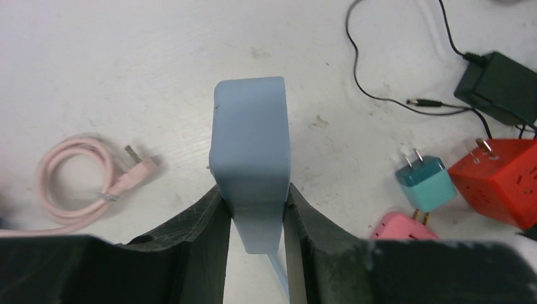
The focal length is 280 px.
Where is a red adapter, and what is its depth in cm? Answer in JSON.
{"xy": [492, 174], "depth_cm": 24.0}
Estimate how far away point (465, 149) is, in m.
0.29
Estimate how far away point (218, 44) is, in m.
0.29
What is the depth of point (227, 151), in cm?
9.4
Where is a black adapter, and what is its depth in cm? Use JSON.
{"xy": [498, 82], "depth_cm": 26.0}
